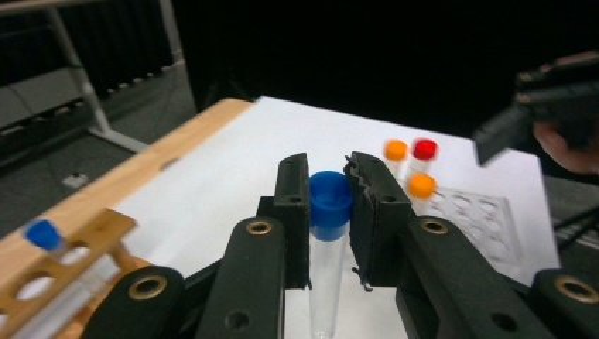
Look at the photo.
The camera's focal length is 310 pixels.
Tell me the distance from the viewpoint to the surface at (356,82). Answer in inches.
43.9 in
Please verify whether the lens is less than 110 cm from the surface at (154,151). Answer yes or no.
yes
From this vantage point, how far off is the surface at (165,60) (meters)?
2.397 m
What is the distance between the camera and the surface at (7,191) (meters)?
1.327 m
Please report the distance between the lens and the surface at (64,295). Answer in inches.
11.5 in
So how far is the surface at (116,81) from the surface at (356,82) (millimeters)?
1787 mm
